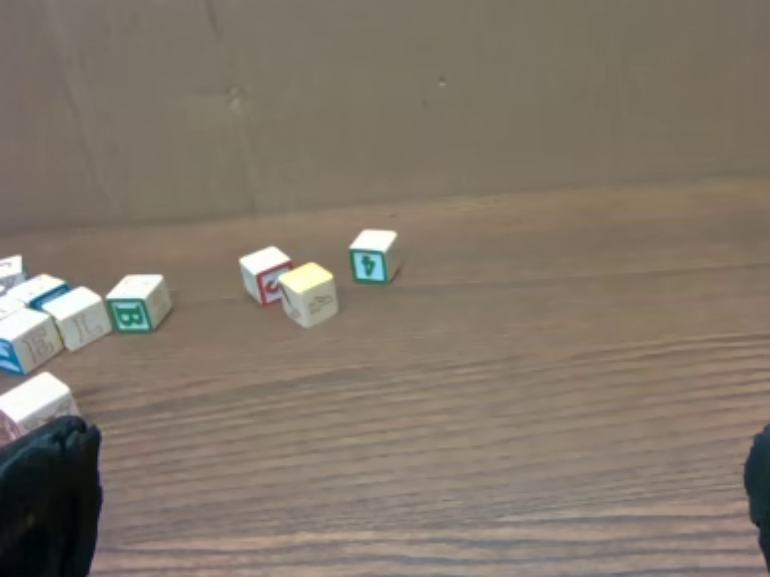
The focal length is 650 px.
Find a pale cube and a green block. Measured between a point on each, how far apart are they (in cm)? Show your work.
Pale cube: pixel (311, 301), depth: about 44.9 cm
Green block: pixel (130, 311), depth: about 45.9 cm
Gap in the image plane: about 13.2 cm
Depth gap = 45.9 - 44.9 = 1.0 cm
Straight-line distance = sqrt(gap in the image plane^2 + depth gap^2) = sqrt(13.2^2 + 1.0^2) = 13.2 cm
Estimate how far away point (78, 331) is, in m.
0.45
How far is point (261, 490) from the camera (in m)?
0.33
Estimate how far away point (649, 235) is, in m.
0.54
